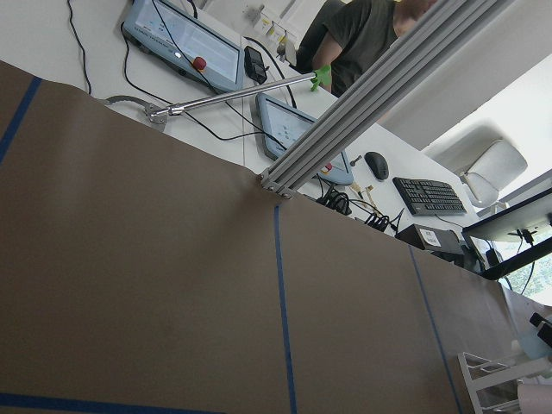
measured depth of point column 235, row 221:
627 millimeters
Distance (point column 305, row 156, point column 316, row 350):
301 millimeters
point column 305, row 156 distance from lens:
655 millimeters
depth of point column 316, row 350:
586 millimeters
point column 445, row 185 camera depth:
1604 millimeters
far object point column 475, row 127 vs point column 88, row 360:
point column 475, row 127
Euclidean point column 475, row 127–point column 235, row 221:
2190 millimeters
